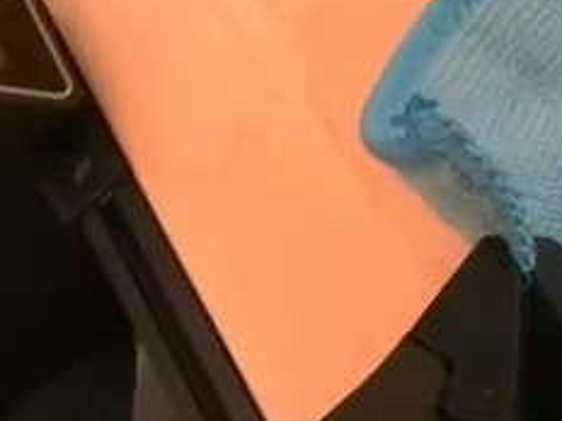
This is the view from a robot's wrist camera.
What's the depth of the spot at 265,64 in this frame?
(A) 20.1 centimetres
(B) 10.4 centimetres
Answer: (A)
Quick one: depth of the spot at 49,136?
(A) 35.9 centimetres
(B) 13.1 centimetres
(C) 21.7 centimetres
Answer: (C)
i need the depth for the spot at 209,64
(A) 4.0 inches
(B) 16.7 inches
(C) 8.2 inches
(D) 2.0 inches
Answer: (C)
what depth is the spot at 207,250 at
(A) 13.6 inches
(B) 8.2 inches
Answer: (B)
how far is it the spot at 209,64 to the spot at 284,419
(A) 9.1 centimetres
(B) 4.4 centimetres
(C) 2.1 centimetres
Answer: (A)
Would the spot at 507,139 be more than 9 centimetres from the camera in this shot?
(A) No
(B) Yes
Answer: (B)
